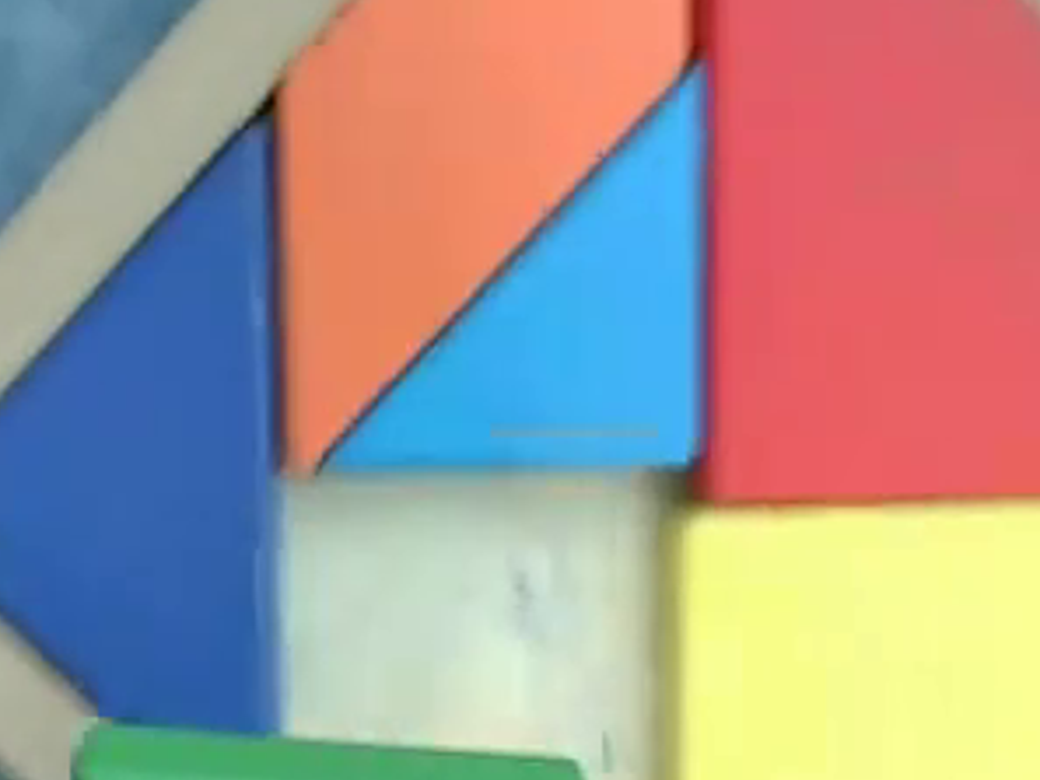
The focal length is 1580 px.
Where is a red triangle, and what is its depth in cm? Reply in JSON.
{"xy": [989, 183], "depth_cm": 13.8}
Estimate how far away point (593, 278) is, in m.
0.139
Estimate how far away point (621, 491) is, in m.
0.147
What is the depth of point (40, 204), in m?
0.141
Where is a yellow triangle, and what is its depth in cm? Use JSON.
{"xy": [950, 729], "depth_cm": 14.5}
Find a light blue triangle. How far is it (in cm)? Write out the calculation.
Location: (551, 344)
Edges: (509, 265), (699, 445)
Span in the image = √((699 − 509)² + (445 − 265)²) = 262 px
Real span ≈ 2.3 cm
Depth = focal length × real span ÷ span in the image = 1580 × 2.3 ÷ 262 = 13.9 cm
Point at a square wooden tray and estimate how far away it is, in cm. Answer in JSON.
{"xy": [5, 648], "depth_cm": 14.7}
